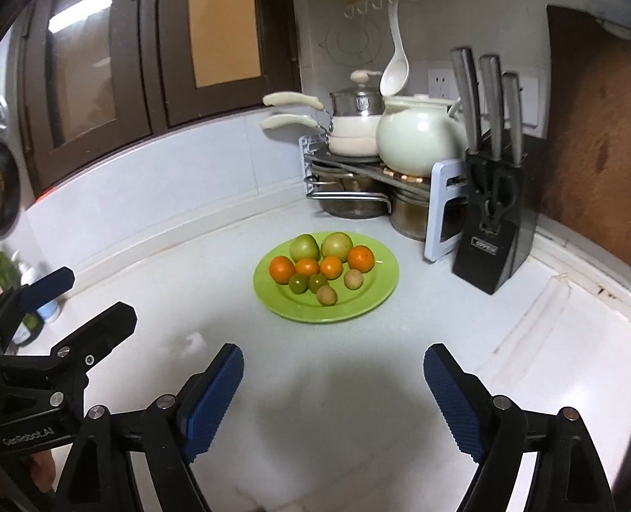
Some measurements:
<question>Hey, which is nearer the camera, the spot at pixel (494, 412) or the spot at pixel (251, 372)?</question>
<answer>spot at pixel (494, 412)</answer>
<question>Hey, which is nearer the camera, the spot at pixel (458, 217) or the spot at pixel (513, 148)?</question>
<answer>spot at pixel (513, 148)</answer>
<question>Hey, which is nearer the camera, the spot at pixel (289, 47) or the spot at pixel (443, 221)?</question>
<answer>spot at pixel (443, 221)</answer>
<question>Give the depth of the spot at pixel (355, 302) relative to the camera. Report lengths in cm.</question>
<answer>35.2</answer>
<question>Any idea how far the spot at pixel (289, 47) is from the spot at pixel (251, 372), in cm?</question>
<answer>74.5</answer>
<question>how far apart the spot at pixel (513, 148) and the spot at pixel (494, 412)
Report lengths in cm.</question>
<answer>28.3</answer>
